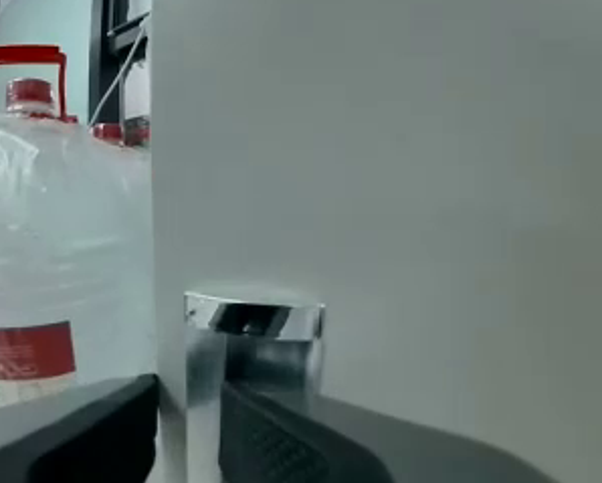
1. Tell me how far into the scene the point at [124, 49] sits, measured from the camera. Answer in a sentence.
The z-distance from the camera to the point at [124, 49] is 38.1 inches.
2. Tell me how far into the scene the point at [3, 69] sits, measured from the camera. Answer in a sentence.
The z-distance from the camera to the point at [3, 69] is 7.6 inches.
3. Tell me how far into the scene the point at [108, 89] sits, measured from the camera. Answer in a sentence.
The z-distance from the camera to the point at [108, 89] is 39.7 inches.
4. Tell me how far into the scene the point at [97, 366] sits, measured from the camera. Answer in a sentence.
The z-distance from the camera to the point at [97, 366] is 10.2 inches.
5. Tell me how far into the scene the point at [87, 45] sits, measured from the camera. Answer in a sentence.
The z-distance from the camera to the point at [87, 45] is 41.2 inches.
6. Tell me how far into the scene the point at [79, 197] sits, measured from the camera. Answer in a sentence.
The z-distance from the camera to the point at [79, 197] is 9.6 inches.
7. What depth does the camera see the point at [23, 43] at? Answer in a sentence.
The z-distance from the camera to the point at [23, 43] is 47.1 inches.
8. Not the pixel distance, the real one: how far is the point at [124, 49] from the point at [23, 43]? Answer in a sentence.
As the crow flies, the point at [124, 49] to the point at [23, 43] is 46.4 inches.
